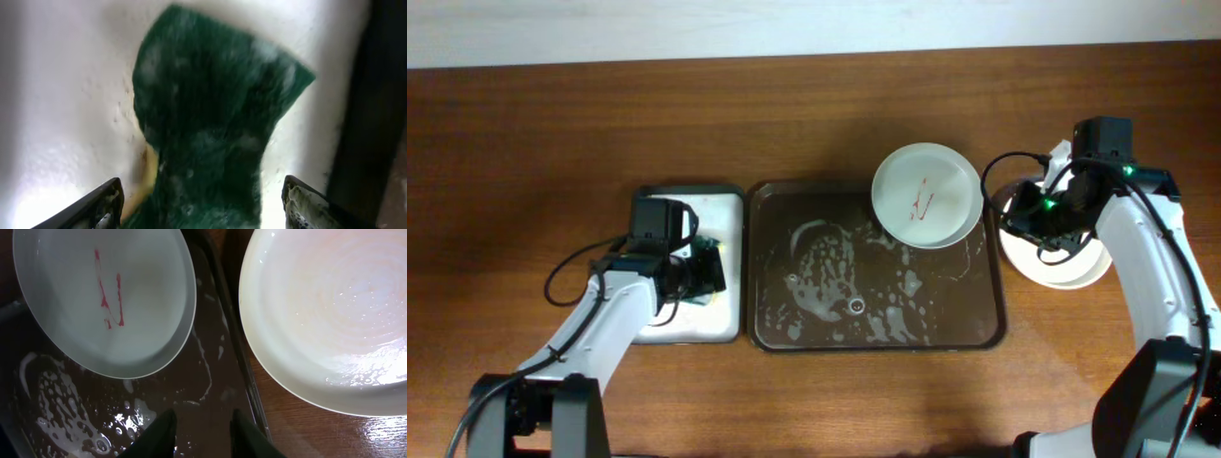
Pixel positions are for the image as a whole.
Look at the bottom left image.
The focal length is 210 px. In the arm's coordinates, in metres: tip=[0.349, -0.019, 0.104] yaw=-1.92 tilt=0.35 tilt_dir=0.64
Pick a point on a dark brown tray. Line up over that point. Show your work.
Dark brown tray: pixel (159, 400)
Where the gripper would land: (236, 353)
Error right in the picture ≈ -0.085 m
Error up in the picture ≈ -0.066 m
Picture right, in the arm's axes = (cos(yaw), sin(yaw)) = (cos(-1.92), sin(-1.92)) = (-0.342, -0.940)
Picture up, in the arm's axes = (-sin(yaw), cos(yaw)) = (0.940, -0.342)
Move = error right × picture right + error up × picture up = -0.085 × (-0.342, -0.940) + (-0.066) × (0.940, -0.342) = (-0.033, 0.102) m
Goal = tip + move = (0.349, -0.019) + (-0.033, 0.102) = (0.316, 0.083) m
Length of the move = √((-0.033)² + 0.102²) = 0.107 m
Lined up to begin with (within 0.02 m)? 0.107 ≥ 0.02, so no
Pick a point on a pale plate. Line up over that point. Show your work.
Pale plate: pixel (105, 299)
Where the gripper would land: (236, 353)
Error right in the picture ≈ -0.137 m
Error up in the picture ≈ 0.049 m
Picture right, in the arm's axes = (cos(yaw), sin(yaw)) = (cos(-1.92), sin(-1.92)) = (-0.342, -0.940)
Picture up, in the arm's axes = (-sin(yaw), cos(yaw)) = (0.940, -0.342)
Move = error right × picture right + error up × picture up = -0.137 × (-0.342, -0.940) + 0.049 × (0.940, -0.342) = (0.093, 0.112) m
Goal = tip + move = (0.349, -0.019) + (0.093, 0.112) = (0.442, 0.093) m
Length of the move = √(0.093² + 0.112²) = 0.146 m
Lined up to begin with (within 0.02 m)? 0.146 ≥ 0.02, so no
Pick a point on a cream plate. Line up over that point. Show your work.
Cream plate: pixel (331, 311)
Where the gripper would land: (236, 353)
Error right in the picture ≈ 0.075 m
Error up in the picture ≈ 0.041 m
Picture right, in the arm's axes = (cos(yaw), sin(yaw)) = (cos(-1.92), sin(-1.92)) = (-0.342, -0.940)
Picture up, in the arm's axes = (-sin(yaw), cos(yaw)) = (0.940, -0.342)
Move = error right × picture right + error up × picture up = 0.075 × (-0.342, -0.940) + 0.041 × (0.940, -0.342) = (0.013, -0.085) m
Goal = tip + move = (0.349, -0.019) + (0.013, -0.085) = (0.362, -0.104) m
Length of the move = √(0.013² + (-0.085)²) = 0.086 m
Lined up to begin with (within 0.02 m)? 0.086 ≥ 0.02, so no
